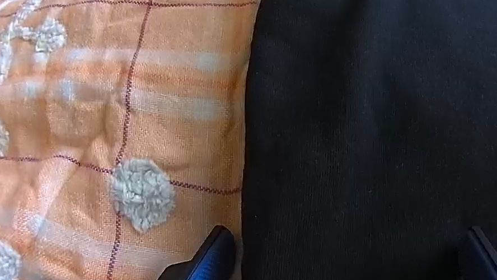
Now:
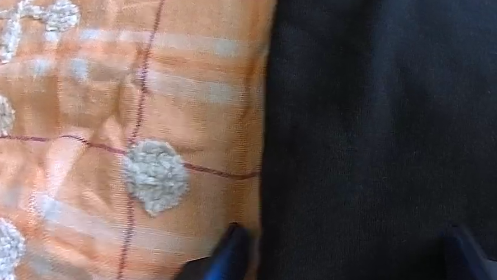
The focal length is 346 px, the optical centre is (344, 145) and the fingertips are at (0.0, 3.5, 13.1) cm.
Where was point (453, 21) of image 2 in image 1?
[446, 23]
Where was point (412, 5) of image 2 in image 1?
[401, 8]
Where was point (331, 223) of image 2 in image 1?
[315, 241]
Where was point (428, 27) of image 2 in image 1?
[419, 31]
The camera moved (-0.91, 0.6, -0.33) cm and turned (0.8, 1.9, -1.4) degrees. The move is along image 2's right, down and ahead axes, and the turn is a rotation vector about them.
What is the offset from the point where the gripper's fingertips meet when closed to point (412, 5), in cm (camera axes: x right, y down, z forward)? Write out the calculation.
Same point in image 1: (401, 8)
Lens distortion: large, but it has little effect on this depth
Corrected for the turn = (401, 8) rotated by (-0.8, -1.9, 1.4) degrees = (392, 16)
Shift in x = 392 − 412 = -20 px
Pixels from centre = 392 − 344 = 48 px
Depth = (focal length × move right − pixels from centre × move ahead) ÷ shift = (346 × (-0.91) − 48 × (-0.33)) ÷ (-20) = (-314.86 − (-15.84)) ÷ (-20) = -299.02 ÷ (-20) = 15.0 cm
Right of the camera ≈ 3.1 cm
Down from the camera ≈ -6.5 cm
Offset = (right, down, depth) − fingertips = (3.1, -6.5, 15.0) − (0.0, 3.5, 13.1) = (3.1, -10.0, 1.9) cm
Between the fingers? no
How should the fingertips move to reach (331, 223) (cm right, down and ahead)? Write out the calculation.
Same point in image 1: (315, 241)
Lens distortion: small
Corrected for the turn = (315, 241) rotated by (-0.8, -1.9, 1.4) degrees = (301, 246)
Shift in x = 301 − 331 = -30 px
Pixels from centre = 301 − 344 = -43 px
Depth = (focal length × move right − pixels from centre × move ahead) ÷ shift = (346 × (-0.91) − (-43) × (-0.33)) ÷ (-30) = (-314.86 − 14.19) ÷ (-30) = -329.05 ÷ (-30) = 11.0 cm
Right of the camera = (x − centre x) × depth ÷ focal length = (331 − 344) × 11.0 ÷ 346 = -0.4 cm
Down from the camera = (y − centre y) × depth ÷ focal length = (223 − 145) × 11.0 ÷ 346 = 2.5 cm
Offset = (right, down, depth) − fingertips = (-0.4, 2.5, 11.0) − (0.0, 3.5, 13.1) = (-0.4, -1.0, -2.1) cm
Between the fingers? maybe
